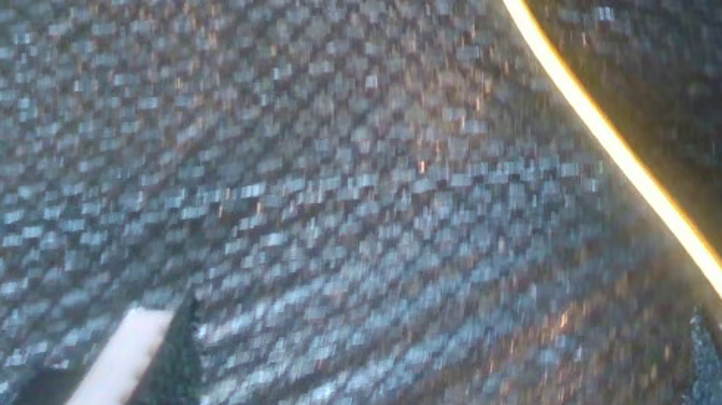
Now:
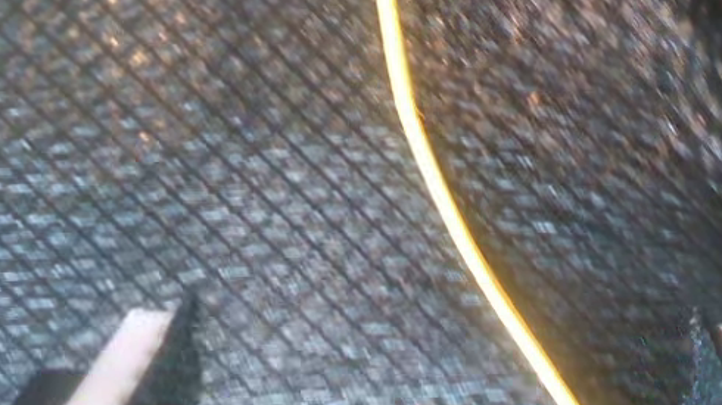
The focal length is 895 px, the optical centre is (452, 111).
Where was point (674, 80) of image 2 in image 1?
out of view
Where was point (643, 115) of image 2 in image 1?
out of view
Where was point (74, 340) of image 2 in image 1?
[184, 135]
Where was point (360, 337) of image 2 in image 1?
[440, 123]
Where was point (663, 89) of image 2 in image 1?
out of view
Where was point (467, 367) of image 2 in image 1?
[542, 146]
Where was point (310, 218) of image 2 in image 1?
[386, 16]
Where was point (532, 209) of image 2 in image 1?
out of view
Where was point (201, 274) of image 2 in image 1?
[292, 71]
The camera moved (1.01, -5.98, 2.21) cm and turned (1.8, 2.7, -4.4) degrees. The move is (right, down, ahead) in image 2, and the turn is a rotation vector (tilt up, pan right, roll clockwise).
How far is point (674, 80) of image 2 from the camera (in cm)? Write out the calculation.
Same point in image 1: out of view, so can't triangulate
Depth: about 30.9 cm
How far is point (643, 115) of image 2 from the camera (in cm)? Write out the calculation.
Same point in image 1: out of view, so can't triangulate
Depth: about 30.7 cm
